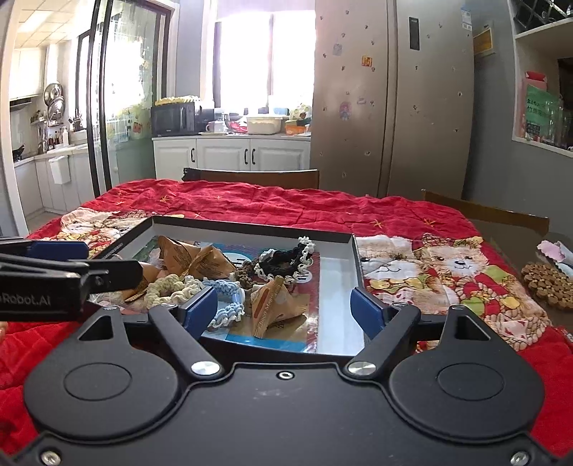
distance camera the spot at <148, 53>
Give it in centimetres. 182.0 centimetres
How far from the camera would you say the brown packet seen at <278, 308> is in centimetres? 23.4 centimetres
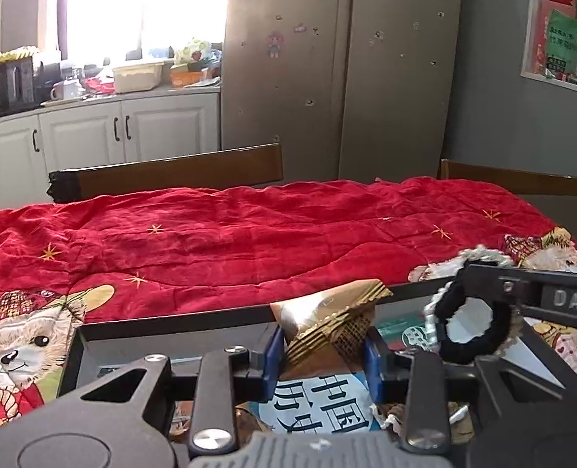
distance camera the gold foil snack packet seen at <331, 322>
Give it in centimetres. 13.5 centimetres
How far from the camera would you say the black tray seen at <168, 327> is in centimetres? 23.7 centimetres
